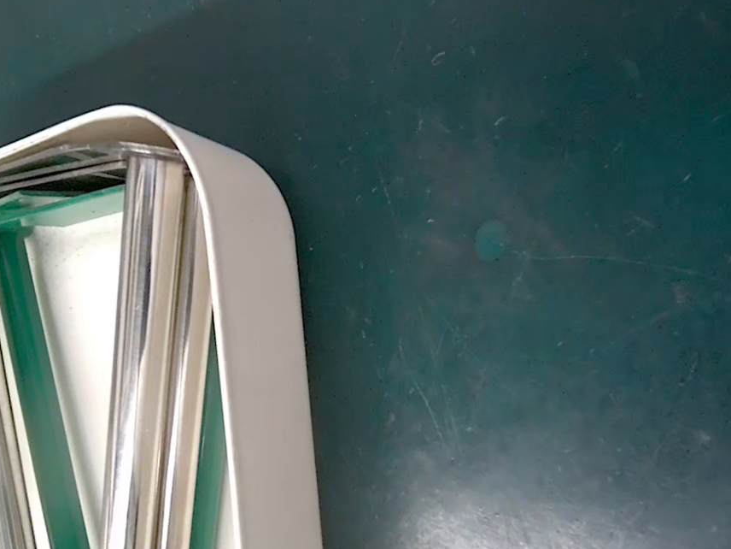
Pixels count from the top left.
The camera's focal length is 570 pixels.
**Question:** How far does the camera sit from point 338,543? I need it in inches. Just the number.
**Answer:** 10.6

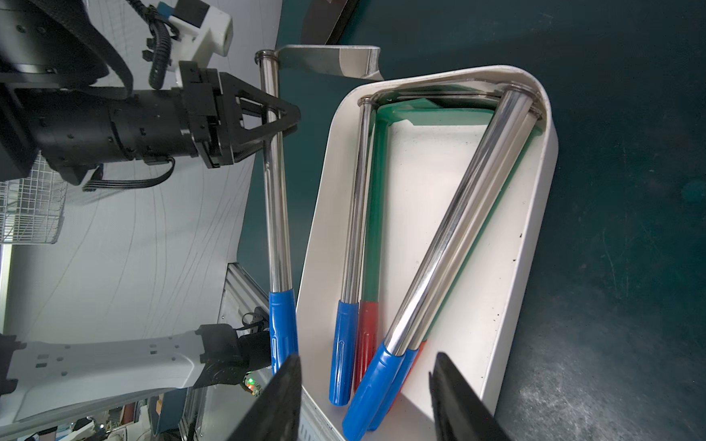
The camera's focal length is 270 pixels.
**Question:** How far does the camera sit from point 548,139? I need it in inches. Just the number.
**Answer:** 7.5

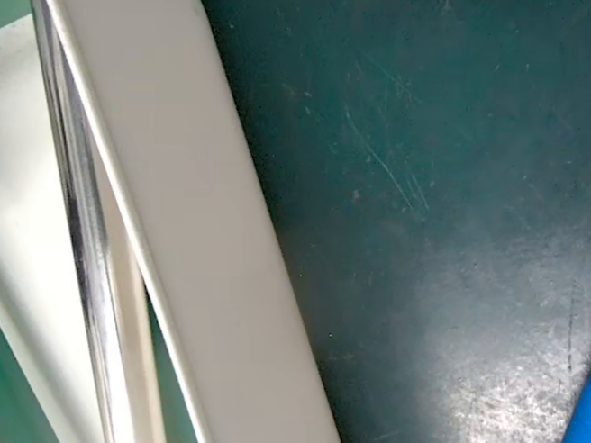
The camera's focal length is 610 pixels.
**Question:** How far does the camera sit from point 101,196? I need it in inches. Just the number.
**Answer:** 9.6

